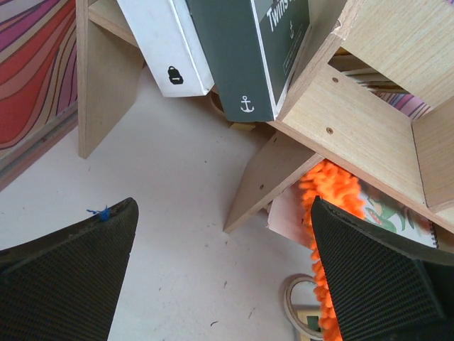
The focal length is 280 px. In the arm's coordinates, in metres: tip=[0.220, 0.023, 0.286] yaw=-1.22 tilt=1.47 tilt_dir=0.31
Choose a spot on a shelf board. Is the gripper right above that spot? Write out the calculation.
Shelf board: at (104, 12)
Going straight down, the gripper lands at: (140, 292)
Error right in the picture ≈ -0.098 m
Error up in the picture ≈ 0.170 m
Picture right, in the arm's axes = (cos(yaw), sin(yaw)) = (cos(-1.22), sin(-1.22)) = (0.344, -0.939)
Picture up, in the arm's axes = (-sin(yaw), cos(yaw)) = (0.939, 0.344)
Move = error right × picture right + error up × picture up = -0.098 × (0.344, -0.939) + 0.170 × (0.939, 0.344) = (0.126, 0.151) m
Target = tip + move = (0.220, 0.023) + (0.126, 0.151) = (0.346, 0.174) m
Length of the move = √(0.126² + 0.151²) = 0.197 m
Lined up (within 0.02 m)? 0.197 ≥ 0.02, so no
